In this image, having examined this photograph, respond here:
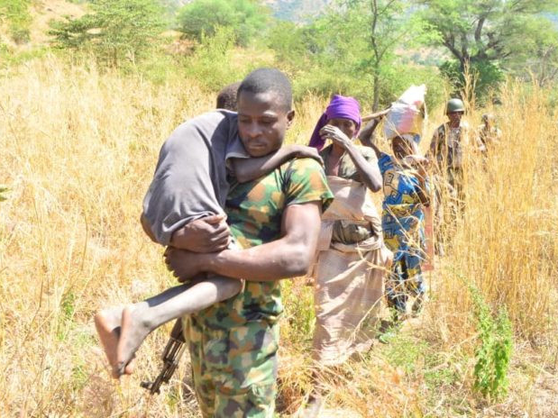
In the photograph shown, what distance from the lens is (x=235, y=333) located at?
147 cm

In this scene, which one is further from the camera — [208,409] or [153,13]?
[153,13]

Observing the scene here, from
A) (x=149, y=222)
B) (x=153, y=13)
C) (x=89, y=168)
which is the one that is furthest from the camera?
(x=153, y=13)

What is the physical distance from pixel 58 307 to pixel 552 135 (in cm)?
355

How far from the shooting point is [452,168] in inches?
176

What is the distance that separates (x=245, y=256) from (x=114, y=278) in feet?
6.44

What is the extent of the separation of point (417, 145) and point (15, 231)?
252 cm

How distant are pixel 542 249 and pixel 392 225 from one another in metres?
0.95

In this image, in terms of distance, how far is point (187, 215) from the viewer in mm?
1349

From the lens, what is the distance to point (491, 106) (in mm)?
4556

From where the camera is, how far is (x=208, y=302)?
1323mm

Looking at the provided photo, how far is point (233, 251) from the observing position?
1.35 metres

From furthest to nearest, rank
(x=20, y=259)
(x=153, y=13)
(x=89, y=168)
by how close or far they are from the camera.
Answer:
(x=153, y=13), (x=89, y=168), (x=20, y=259)

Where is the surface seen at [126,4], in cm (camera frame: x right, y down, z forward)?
(-324, -435, 1107)

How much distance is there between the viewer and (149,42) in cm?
1079

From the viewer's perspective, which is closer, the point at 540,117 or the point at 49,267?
the point at 49,267

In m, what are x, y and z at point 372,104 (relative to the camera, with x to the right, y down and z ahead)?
(2.08, -2.31, 11.59)

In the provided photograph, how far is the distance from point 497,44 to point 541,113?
1931cm

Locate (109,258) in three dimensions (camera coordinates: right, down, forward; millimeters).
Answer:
(-1079, 313, 3319)

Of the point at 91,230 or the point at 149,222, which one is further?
the point at 91,230

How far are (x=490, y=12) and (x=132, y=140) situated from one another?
1898 centimetres

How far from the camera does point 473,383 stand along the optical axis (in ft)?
7.96

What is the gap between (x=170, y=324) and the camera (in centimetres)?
275
